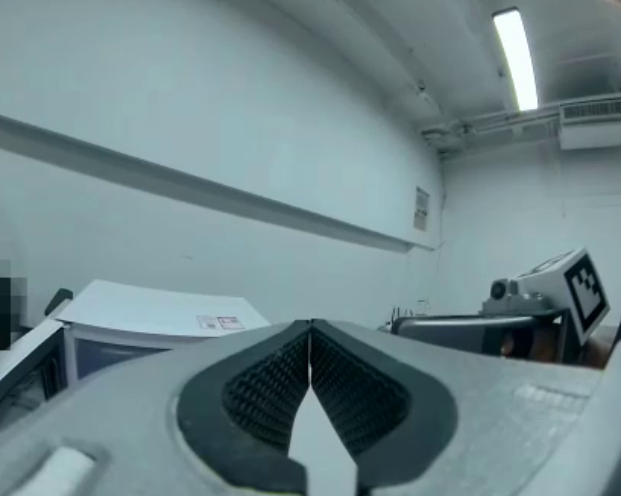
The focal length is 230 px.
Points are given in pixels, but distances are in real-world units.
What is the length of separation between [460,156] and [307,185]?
3218 mm

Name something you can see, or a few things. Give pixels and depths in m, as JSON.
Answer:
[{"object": "microwave", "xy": [158, 313], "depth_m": 0.454}]

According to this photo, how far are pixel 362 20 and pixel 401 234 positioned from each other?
237.1 centimetres

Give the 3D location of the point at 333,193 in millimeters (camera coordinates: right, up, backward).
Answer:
(201, 479, -1967)

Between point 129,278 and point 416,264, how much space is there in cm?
331.4

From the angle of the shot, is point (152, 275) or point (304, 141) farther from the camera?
point (304, 141)

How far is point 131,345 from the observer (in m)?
0.351

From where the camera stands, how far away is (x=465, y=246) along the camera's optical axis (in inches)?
126.74

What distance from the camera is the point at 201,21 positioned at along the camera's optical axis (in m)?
1.029

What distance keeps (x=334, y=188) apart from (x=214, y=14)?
1.724 m

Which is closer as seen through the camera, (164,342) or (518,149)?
(164,342)

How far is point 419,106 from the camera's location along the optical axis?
2.437 meters

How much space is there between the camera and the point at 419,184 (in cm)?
296.6

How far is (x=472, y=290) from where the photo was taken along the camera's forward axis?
3059mm

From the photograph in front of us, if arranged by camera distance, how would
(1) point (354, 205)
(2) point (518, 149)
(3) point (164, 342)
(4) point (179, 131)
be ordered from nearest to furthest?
(3) point (164, 342) → (4) point (179, 131) → (1) point (354, 205) → (2) point (518, 149)

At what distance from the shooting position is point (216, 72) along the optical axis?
1.193 metres

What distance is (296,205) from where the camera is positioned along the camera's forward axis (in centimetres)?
174.7

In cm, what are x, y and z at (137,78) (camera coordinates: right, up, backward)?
(-104.5, 95.1, -92.8)
